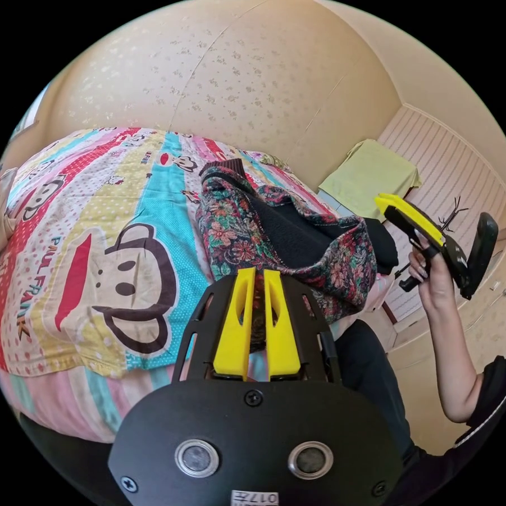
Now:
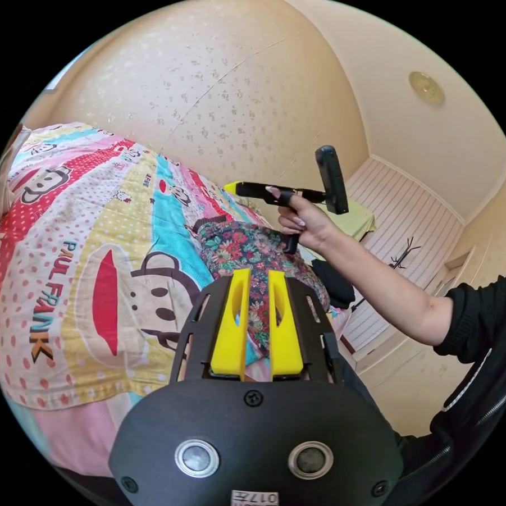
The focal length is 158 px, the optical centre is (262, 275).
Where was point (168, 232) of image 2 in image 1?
[156, 201]
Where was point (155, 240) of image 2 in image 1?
[139, 213]
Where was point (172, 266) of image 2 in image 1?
[146, 235]
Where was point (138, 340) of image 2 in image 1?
[81, 317]
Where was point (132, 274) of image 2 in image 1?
[105, 252]
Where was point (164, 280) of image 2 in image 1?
[135, 252]
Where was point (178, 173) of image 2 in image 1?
[190, 144]
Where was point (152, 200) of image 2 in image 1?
[149, 175]
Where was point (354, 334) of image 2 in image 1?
[397, 302]
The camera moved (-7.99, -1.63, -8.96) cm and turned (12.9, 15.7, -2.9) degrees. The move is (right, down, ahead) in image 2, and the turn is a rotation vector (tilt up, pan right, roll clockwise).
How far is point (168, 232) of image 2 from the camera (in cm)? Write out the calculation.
Same point in image 1: (156, 201)
Lens distortion: too large to triangulate
Depth ~ 33.3 cm
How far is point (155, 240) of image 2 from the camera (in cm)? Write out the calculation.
Same point in image 1: (139, 213)
Lens distortion: too large to triangulate
Depth ~ 28.7 cm
